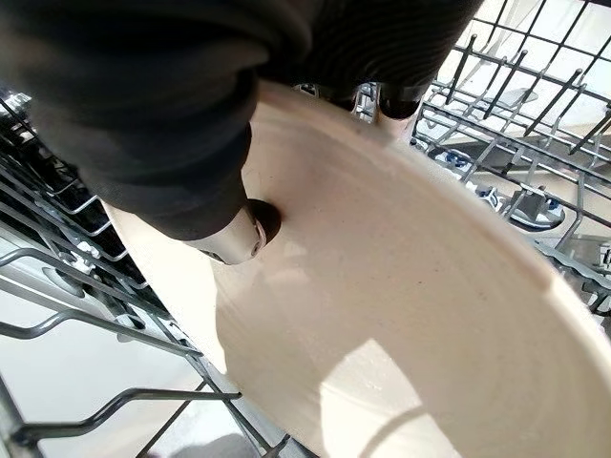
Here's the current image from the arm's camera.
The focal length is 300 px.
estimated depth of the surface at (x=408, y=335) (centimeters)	10.9
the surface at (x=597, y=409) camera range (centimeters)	6.9
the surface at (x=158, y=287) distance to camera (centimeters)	19.9
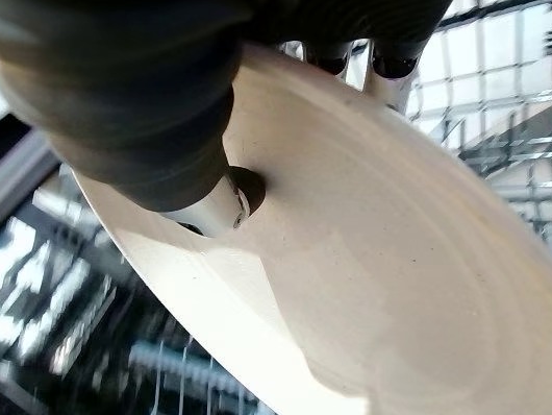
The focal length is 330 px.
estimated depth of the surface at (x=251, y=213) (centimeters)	12.5
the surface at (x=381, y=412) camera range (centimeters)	15.3
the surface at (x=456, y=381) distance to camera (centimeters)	12.1
